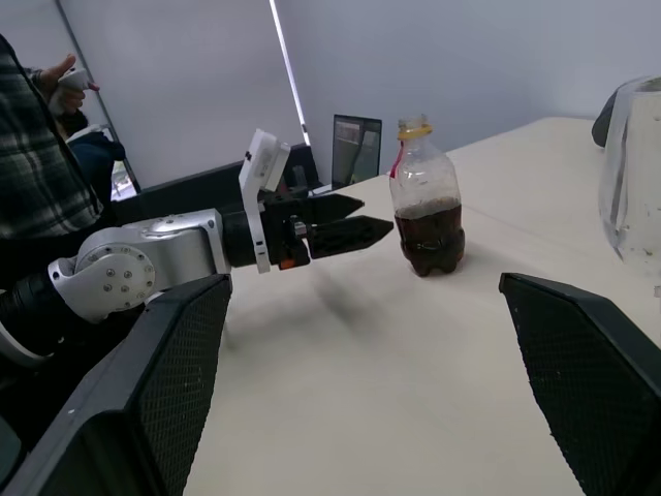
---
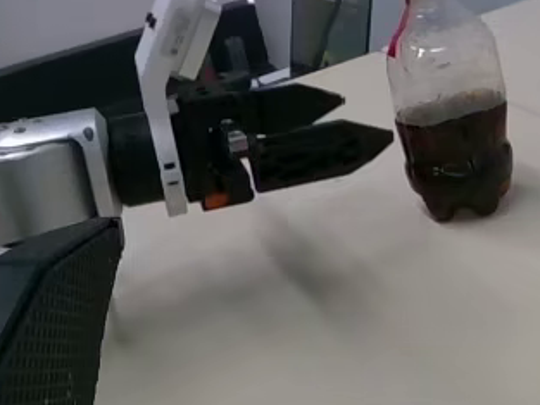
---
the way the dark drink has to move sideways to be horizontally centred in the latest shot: left.
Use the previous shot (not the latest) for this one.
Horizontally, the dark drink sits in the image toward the right.
